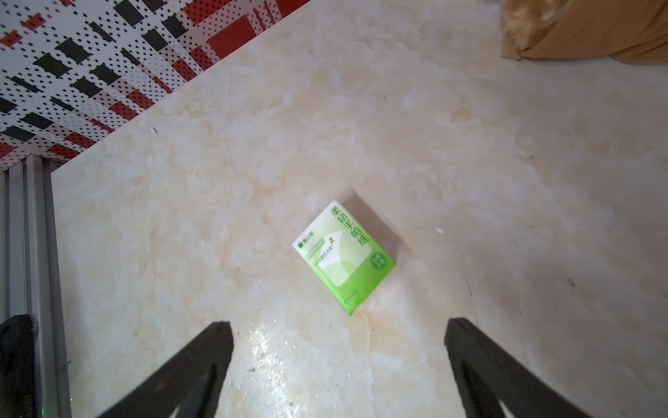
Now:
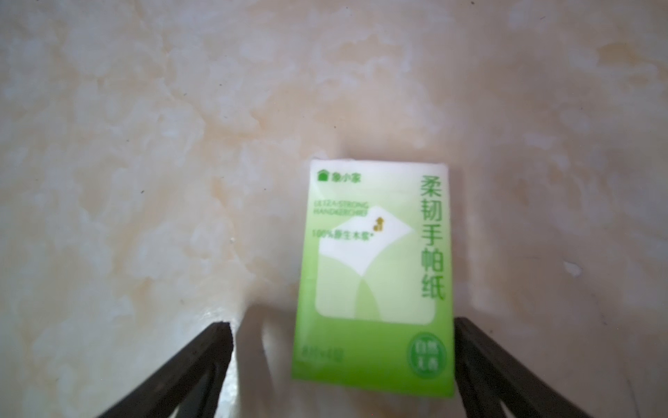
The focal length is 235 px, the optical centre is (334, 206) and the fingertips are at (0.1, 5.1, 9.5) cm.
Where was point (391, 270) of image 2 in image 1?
[346, 248]
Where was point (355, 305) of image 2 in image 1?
[346, 271]
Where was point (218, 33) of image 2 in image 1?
[254, 136]
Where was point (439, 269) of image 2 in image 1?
[360, 233]
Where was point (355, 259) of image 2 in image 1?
[334, 258]
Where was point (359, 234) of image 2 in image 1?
[328, 249]
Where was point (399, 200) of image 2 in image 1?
[330, 225]
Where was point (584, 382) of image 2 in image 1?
[445, 281]
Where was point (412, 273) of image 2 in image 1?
[353, 242]
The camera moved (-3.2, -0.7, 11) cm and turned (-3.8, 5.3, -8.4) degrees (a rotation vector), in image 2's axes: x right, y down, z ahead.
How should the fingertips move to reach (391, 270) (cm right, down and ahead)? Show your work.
Same point in image 1: (346, 248)
Lens distortion: small
With the camera's turn undone = (346, 248) rotated by (3.8, -5.3, 8.4) degrees = (319, 232)
Parallax in x = 319 - 391 = -72 px
Pixels from centre = 319 - 334 = -15 px
Depth = (focal length * move right - pixels from centre * move ahead) / parallax = (235 * (-3.2) - (-15) * 11) / (-72) = (-752 - (-165)) / (-72) = -587 / (-72) = 8.2 cm
Right of the camera: about 2.0 cm
Down from the camera: about 2.0 cm
From the fingertips = (right, down, depth) - fingertips = (2.0, 2.0, 8.2) - (0.1, 5.1, 9.5) = (1.9, -3.1, -1.3) cm
Between the fingers? no
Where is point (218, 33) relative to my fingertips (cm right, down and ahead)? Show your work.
Same point in image 1: (254, 136)
Lens distortion: small
With the camera's turn undone = (254, 136) rotated by (3.8, -5.3, 8.4) degrees = (240, 102)
Parallax in y = 102 - 33 = 69 px
Pixels from centre = 102 - 206 = -104 px
Depth = (focal length * move down - pixels from centre * move ahead) / parallax = (235 * (-0.7) - (-104) * 11) / 69 = (-164.5 - (-1144)) / 69 = 979.5 / 69 = 14.2 cm
Right of the camera: about -7.0 cm
Down from the camera: about -9.8 cm
From the fingertips = (right, down, depth) - fingertips = (-7.0, -9.8, 14.2) - (0.1, 5.1, 9.5) = (-7.1, -14.9, 4.7) cm
Between the fingers? no
